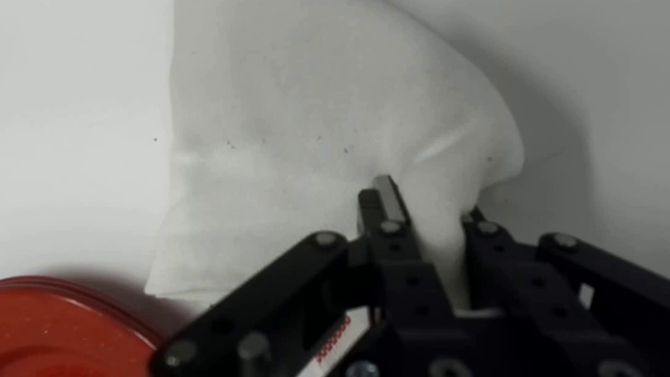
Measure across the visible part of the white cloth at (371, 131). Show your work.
Real span ≈ 15.5 cm
Opposite edges: (172, 113), (521, 146)
Span in the image = √((521 - 172)² + (146 - 113)²) = 351 px
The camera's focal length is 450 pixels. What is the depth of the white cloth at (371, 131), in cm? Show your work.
Depth = focal length × real span / span in the image = 450 × 15.5 / 351 = 19.9 cm
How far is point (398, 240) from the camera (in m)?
0.123
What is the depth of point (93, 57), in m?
0.231
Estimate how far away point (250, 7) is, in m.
0.194
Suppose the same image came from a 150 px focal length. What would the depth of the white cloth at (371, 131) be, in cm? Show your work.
Depth = focal length × real span / span in the image = 150 × 15.5 / 351 = 6.6 cm
